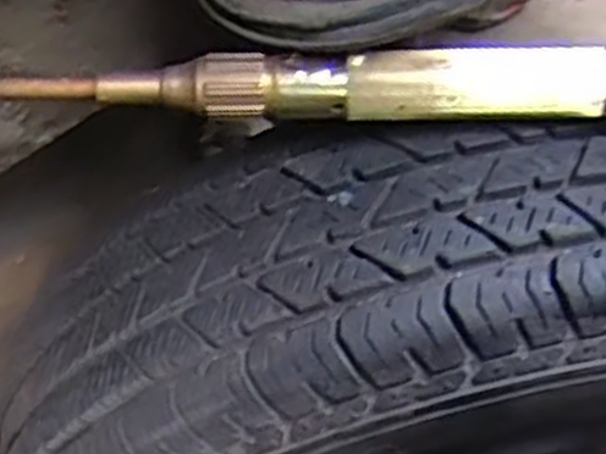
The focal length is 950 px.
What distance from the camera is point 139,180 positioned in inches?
46.93

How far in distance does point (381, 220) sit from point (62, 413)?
0.554 ft

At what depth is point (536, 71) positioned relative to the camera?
1.207ft

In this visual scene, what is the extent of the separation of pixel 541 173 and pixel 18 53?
0.359m

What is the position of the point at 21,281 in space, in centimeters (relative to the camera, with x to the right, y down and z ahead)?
(-32.1, 6.2, 108.9)

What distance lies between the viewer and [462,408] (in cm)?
36.7

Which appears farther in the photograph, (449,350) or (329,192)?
(329,192)

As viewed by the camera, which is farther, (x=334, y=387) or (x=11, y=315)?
(x=11, y=315)

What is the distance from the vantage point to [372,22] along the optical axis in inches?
14.07

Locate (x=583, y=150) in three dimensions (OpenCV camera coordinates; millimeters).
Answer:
(114, -31, 385)

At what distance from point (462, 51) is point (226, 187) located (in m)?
0.115

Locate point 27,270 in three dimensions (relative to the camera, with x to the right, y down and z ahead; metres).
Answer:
(-0.316, 0.050, 1.095)

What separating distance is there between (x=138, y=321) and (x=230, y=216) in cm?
5.9

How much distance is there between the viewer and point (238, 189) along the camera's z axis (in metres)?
0.406

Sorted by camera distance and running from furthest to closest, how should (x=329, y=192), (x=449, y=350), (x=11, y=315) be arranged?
(x=11, y=315), (x=329, y=192), (x=449, y=350)

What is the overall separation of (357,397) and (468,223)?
0.259ft

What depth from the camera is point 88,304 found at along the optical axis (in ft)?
1.403

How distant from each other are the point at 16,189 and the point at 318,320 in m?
0.947

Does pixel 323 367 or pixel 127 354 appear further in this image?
pixel 127 354

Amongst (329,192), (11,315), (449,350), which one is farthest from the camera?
(11,315)

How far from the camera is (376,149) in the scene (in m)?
0.389

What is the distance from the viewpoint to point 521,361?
14.10 inches

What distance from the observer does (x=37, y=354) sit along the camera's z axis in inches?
18.10
